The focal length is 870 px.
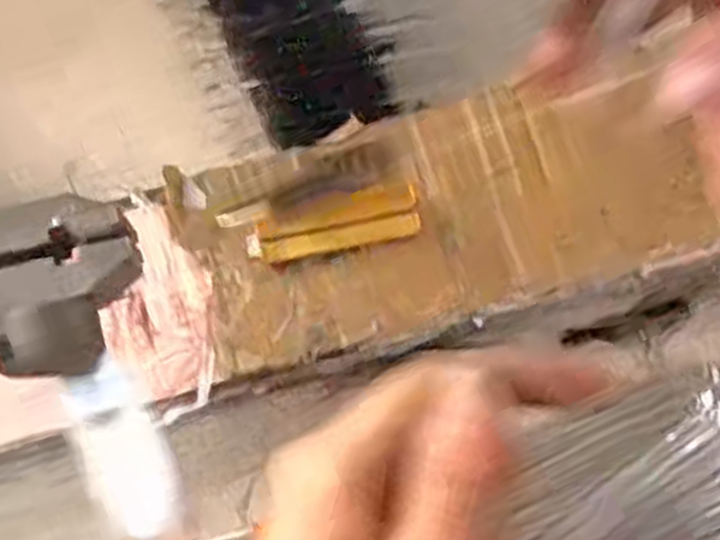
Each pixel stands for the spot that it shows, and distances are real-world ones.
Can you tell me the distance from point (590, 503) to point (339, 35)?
0.250 meters

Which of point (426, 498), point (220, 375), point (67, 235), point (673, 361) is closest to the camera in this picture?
point (426, 498)

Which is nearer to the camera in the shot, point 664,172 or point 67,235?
point 67,235

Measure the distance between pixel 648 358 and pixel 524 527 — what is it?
0.101 m

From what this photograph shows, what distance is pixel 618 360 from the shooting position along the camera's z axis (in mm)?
424

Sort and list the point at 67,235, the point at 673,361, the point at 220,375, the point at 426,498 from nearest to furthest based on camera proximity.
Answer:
the point at 426,498 < the point at 67,235 < the point at 220,375 < the point at 673,361

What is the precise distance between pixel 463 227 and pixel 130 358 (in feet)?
0.520

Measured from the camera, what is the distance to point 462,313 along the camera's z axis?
385 millimetres

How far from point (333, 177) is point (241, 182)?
4.2 centimetres

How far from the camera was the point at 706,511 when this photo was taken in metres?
0.399

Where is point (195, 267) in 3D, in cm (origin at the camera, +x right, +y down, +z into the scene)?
(-7.5, -0.1, 39.2)

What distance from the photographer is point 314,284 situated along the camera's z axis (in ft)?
1.260

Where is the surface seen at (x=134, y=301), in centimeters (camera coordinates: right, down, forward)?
(-10.2, 1.4, 39.0)

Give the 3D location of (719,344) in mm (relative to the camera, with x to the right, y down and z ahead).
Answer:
(175, 36, 423)

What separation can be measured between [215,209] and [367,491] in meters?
0.209

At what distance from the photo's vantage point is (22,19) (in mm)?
476

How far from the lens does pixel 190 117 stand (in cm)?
45.8

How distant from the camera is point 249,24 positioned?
426 millimetres

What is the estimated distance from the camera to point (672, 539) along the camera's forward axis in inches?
15.75

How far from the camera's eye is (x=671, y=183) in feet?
1.285

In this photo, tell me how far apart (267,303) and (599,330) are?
0.164 meters

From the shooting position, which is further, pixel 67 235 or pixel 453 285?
pixel 453 285
